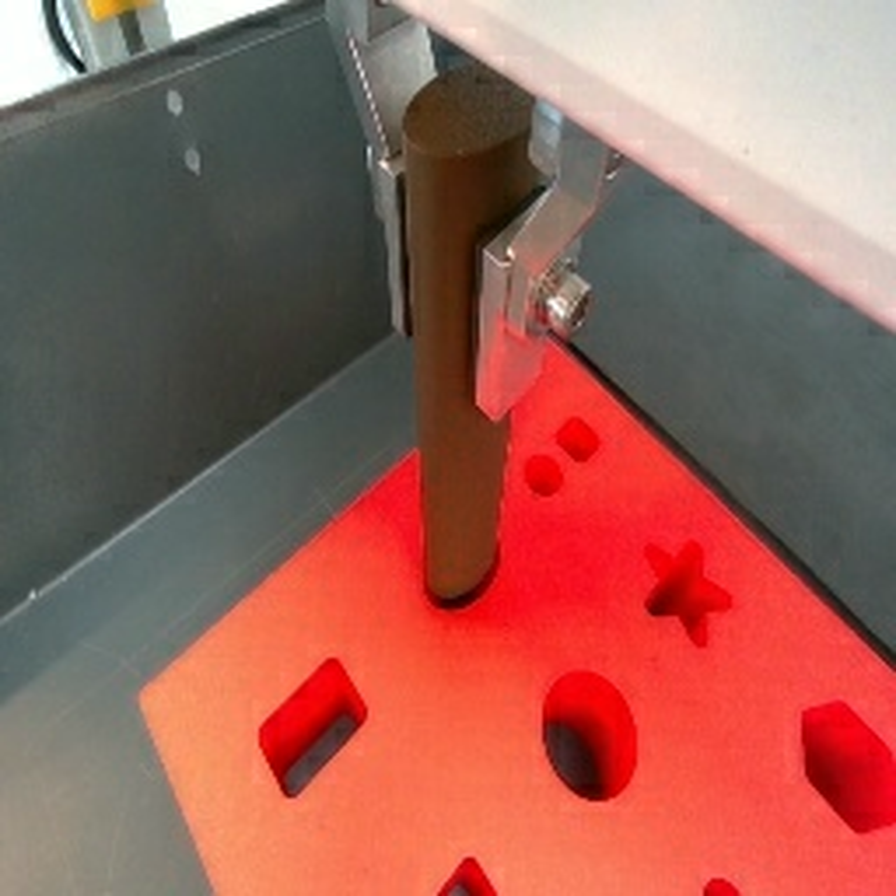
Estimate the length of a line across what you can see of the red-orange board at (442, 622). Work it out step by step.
Physical size ≈ 25.1 cm
Edge pixels: (222, 622), (838, 622)
Size in the image = 838 - 222 = 616 px
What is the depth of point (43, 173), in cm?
21.9
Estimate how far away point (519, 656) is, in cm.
21.3
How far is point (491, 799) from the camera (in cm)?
18.8
